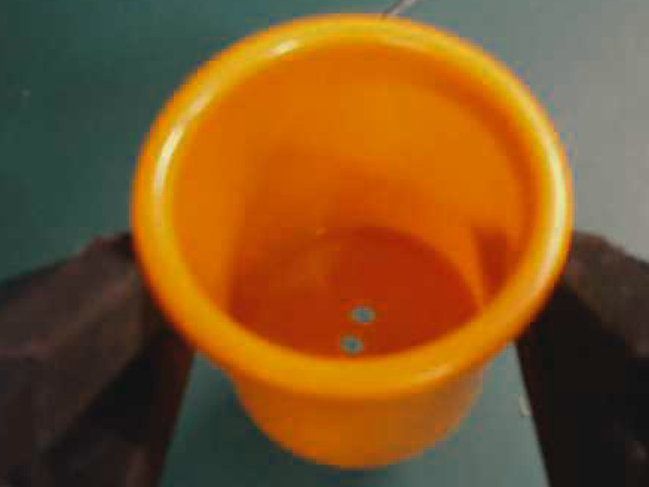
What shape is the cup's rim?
The rim is round.
Distance of the spot at pixel [625, 82] from the lens? Answer in m.
0.232
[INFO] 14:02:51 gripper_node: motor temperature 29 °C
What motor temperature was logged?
29 °C
I need to know which is nearer the camera, the spot at pixel [9, 238] or the cup at [352, 220].
cup at [352, 220]
Estimate depth: the spot at pixel [517, 376]. Answer in m.
0.191
What is the Euclidean distance between the cup at [352, 220] and the spot at pixel [517, 376]? Answer in m.
0.054
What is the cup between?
two dark gripper fingers
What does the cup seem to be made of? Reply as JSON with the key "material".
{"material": "plastic"}
